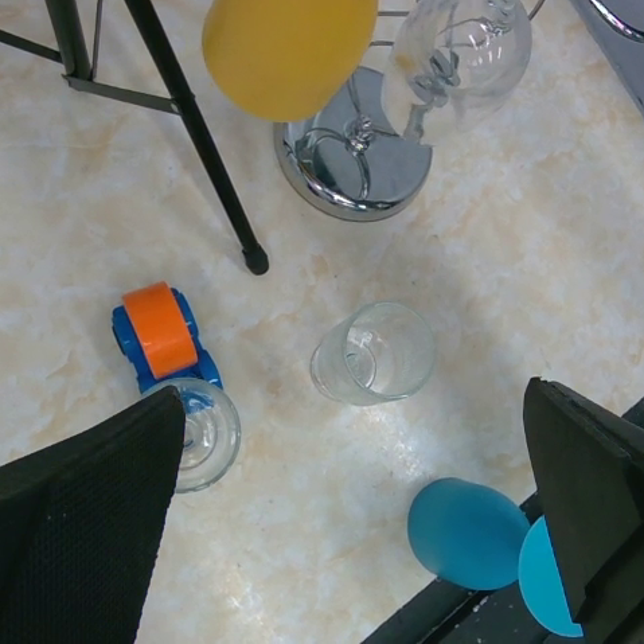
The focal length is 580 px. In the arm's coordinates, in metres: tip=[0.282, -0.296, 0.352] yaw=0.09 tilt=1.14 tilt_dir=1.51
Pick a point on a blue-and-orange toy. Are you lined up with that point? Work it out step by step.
Blue-and-orange toy: pixel (152, 320)
Where the gripper would land, going straight down: (235, 444)
Gap right in the picture: about -0.066 m
Gap up in the picture: about 0.077 m
Picture right, in the arm's axes = (cos(yaw), sin(yaw)) = (cos(0.09), sin(0.09)) = (0.996, 0.090)
Picture up, in the arm's axes = (-sin(yaw), cos(yaw)) = (-0.090, 0.996)
Move = gap right * picture right + gap up * picture up = -0.066 * (0.996, 0.090) + 0.077 * (-0.090, 0.996) = (-0.073, 0.071) m
Target = tip + move = (0.282, -0.296) + (-0.073, 0.071) = (0.209, -0.225) m
Distance to move = sqrt((-0.073)^2 + 0.071^2) = 0.102 m
Lined up (within 0.02 m)? 0.102 >= 0.02, so no
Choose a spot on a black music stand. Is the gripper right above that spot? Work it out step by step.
Black music stand: pixel (203, 143)
Where the gripper would land, going straight down: (235, 444)
Gap right in the picture: about -0.042 m
Gap up in the picture: about 0.189 m
Picture right, in the arm's axes = (cos(yaw), sin(yaw)) = (cos(0.09), sin(0.09)) = (0.996, 0.090)
Picture up, in the arm's axes = (-sin(yaw), cos(yaw)) = (-0.090, 0.996)
Move = gap right * picture right + gap up * picture up = -0.042 * (0.996, 0.090) + 0.189 * (-0.090, 0.996) = (-0.059, 0.184) m
Target = tip + move = (0.282, -0.296) + (-0.059, 0.184) = (0.223, -0.112) m
Distance to move = sqrt((-0.059)^2 + 0.184^2) = 0.193 m
Lined up (within 0.02 m)? 0.193 >= 0.02, so no
